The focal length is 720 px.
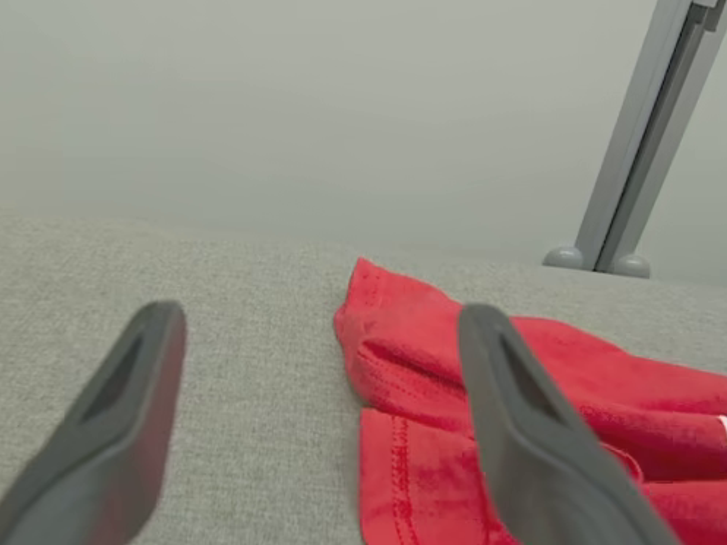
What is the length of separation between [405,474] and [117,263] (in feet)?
0.672

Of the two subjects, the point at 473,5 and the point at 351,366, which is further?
the point at 473,5

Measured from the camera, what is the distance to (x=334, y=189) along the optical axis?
71.6 cm

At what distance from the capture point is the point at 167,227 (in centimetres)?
41.6

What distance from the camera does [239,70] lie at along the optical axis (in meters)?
0.662

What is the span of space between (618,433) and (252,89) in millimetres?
522

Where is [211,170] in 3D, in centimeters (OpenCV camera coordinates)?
(-15.1, -10.2, 71.0)

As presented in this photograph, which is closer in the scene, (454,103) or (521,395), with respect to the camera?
(521,395)

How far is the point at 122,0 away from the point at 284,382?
0.480m

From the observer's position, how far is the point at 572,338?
0.320m

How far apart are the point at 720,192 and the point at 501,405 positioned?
2.374ft

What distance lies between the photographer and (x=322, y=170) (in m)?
0.707

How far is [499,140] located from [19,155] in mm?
473

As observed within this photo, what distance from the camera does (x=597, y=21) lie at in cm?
63.8

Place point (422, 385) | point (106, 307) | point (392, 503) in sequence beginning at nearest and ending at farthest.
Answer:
point (392, 503) < point (422, 385) < point (106, 307)

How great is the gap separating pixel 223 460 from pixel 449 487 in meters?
0.080

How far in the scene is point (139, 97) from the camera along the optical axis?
0.677 m

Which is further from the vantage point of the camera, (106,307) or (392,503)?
(106,307)

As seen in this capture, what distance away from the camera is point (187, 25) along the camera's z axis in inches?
25.33

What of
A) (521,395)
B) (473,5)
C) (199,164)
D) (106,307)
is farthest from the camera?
(199,164)

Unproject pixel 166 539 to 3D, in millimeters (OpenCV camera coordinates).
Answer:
(-62, 84, 222)

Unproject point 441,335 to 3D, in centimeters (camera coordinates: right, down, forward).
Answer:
(3.0, 2.5, 28.5)

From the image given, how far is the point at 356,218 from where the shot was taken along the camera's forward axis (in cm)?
73.1
